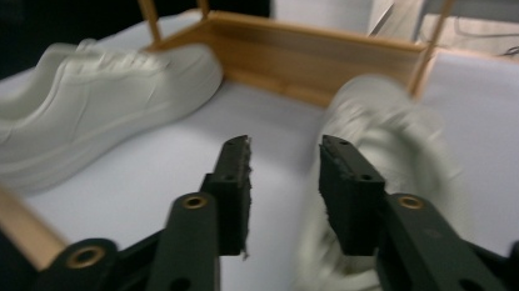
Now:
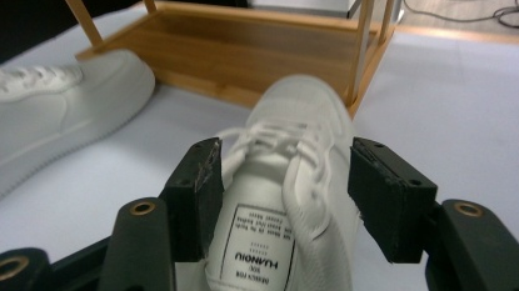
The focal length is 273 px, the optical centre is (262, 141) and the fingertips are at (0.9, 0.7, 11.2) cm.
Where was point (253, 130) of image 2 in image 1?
[352, 111]
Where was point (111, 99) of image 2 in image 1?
[190, 86]
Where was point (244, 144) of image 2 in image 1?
[356, 116]
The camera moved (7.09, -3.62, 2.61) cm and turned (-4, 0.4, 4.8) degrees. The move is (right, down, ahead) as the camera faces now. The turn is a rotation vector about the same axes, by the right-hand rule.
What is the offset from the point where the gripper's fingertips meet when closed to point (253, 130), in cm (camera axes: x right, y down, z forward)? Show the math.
Same point in image 1: (352, 111)
Lens distortion: small
With the camera's turn undone = (352, 111) rotated by (4, -0.4, -4.8) degrees = (347, 84)
Parallax in x = 347 - 253 = 94 px
Pixels from centre = 347 - 262 = 85 px
Depth = (focal length * move right - pixels from centre * move ahead) / parallax = (273 * 7.09 - 85 * 2.61) / 94 = (1935.57 - 221.85) / 94 = 1713.72 / 94 = 18.2 cm
Right of the camera = (x - centre x) * depth / focal length = (253 - 262) * 18.2 / 273 = -0.6 cm
Down from the camera = (y - centre y) * depth / focal length = (130 - 141) * 18.2 / 273 = -0.7 cm
Offset = (right, down, depth) - fingertips = (-0.6, -0.7, 18.2) - (0.9, 0.7, 11.2) = (-1.5, -1.4, 7.0) cm
Would closing now pinch that exact spot? no
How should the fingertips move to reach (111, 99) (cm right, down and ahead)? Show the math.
Same point in image 1: (190, 86)
Lens distortion: small
With the camera's turn undone = (190, 86) rotated by (4, -0.4, -4.8) degrees = (182, 72)
Parallax in x = 182 - 111 = 71 px
Pixels from centre = 182 - 262 = -80 px
Depth = (focal length * move right - pixels from centre * move ahead) / parallax = (273 * 7.09 - (-80) * 2.61) / 71 = (1935.57 - (-208.8)) / 71 = 2144.37 / 71 = 30.2 cm
Right of the camera = (x - centre x) * depth / focal length = (111 - 262) * 30.2 / 273 = -16.7 cm
Down from the camera = (y - centre y) * depth / focal length = (99 - 141) * 30.2 / 273 = -4.6 cm
Offset = (right, down, depth) - fingertips = (-16.7, -4.6, 30.2) - (0.9, 0.7, 11.2) = (-17.6, -5.3, 19.0) cm
Would closing now pinch that exact spot? no
